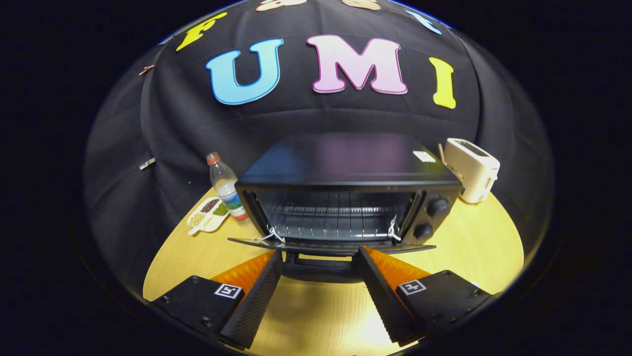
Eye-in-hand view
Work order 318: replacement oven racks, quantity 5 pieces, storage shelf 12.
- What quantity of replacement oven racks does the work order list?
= The work order lists 5 pieces.
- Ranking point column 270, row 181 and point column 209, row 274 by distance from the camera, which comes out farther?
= point column 209, row 274
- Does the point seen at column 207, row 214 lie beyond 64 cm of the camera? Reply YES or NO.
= NO
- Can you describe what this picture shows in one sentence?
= A gripper with two fingers faces a black toaster oven with its door open on a wooden table, with a bottle and a white appliance nearby and colorful letters on a black cloth behind.
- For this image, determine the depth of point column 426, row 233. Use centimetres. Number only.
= 20.9
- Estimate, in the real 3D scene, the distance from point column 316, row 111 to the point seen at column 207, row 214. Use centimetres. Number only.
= 56.4
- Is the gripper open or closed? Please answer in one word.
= Open
